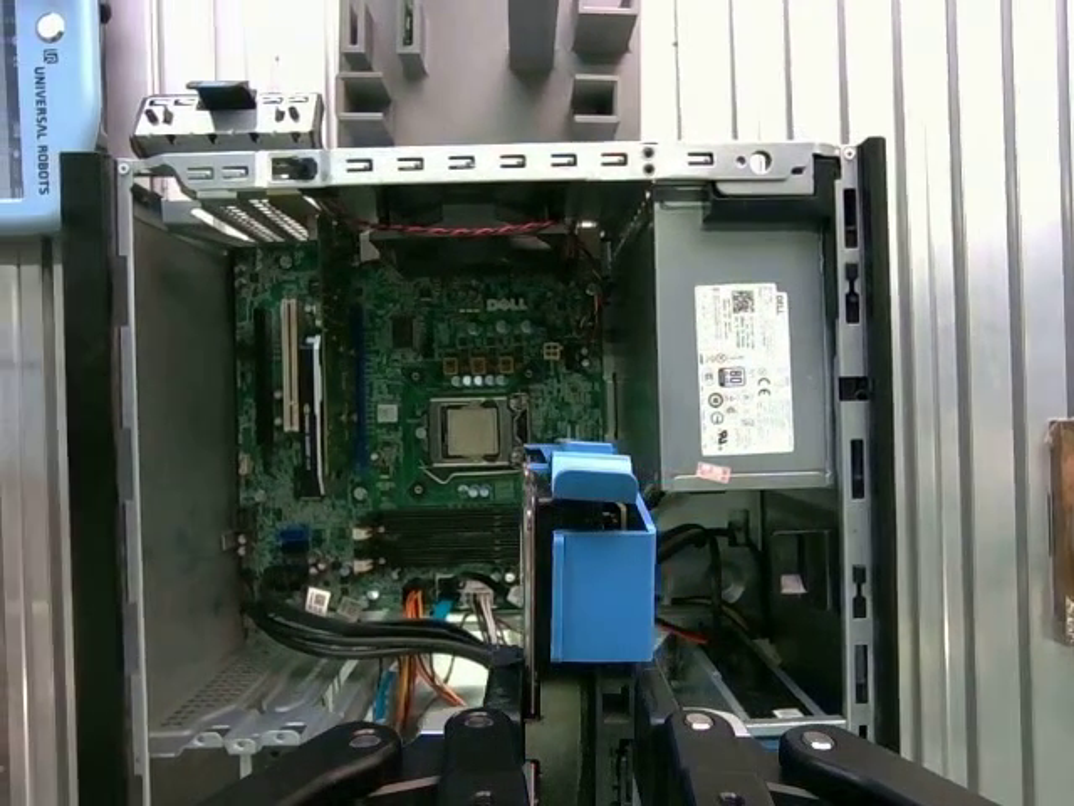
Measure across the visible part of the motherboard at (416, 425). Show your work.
Real size ≈ 24.0 cm
Edges: (239, 427), (604, 424)
Size in the image = √((604 − 239)² + (427 − 424)²) = 365 px
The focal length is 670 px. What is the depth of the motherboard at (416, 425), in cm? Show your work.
Depth = focal length × real size ÷ size in the image = 670 × 24.0 ÷ 365 = 44.1 cm
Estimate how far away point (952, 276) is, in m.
0.464
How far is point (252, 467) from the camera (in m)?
0.433
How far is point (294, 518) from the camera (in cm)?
43.6
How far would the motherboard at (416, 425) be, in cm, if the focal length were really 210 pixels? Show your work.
Depth = focal length × real size ÷ size in the image = 210 × 24.0 ÷ 365 = 13.8 cm
